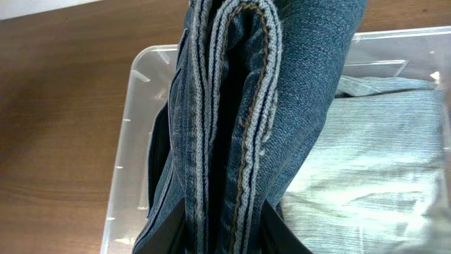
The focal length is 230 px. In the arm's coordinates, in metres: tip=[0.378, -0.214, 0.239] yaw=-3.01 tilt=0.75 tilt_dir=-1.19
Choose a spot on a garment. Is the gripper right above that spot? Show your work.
Garment: at (363, 203)
Spot straight below the gripper: (223, 208)
Error right in the picture: about 0.113 m
Error up in the picture: about -0.006 m (as if seen from straight overhead; perspective puts the point's pixel above the landing spot)
Picture right, in the arm's axes = (cos(yaw), sin(yaw)) = (cos(-3.01), sin(-3.01)) = (-0.991, -0.131)
Picture up, in the arm's axes = (-sin(yaw), cos(yaw)) = (0.131, -0.991)
Move = error right * picture right + error up * picture up = 0.113 * (-0.991, -0.131) + (-0.006) * (0.131, -0.991) = (-0.113, -0.009) m
New position = tip + move = (0.378, -0.214) + (-0.113, -0.009) = (0.265, -0.223) m
Length of the move = sqrt((-0.113)^2 + (-0.009)^2) = 0.113 m
Lined up (within 0.02 m)? 0.113 >= 0.02, so no
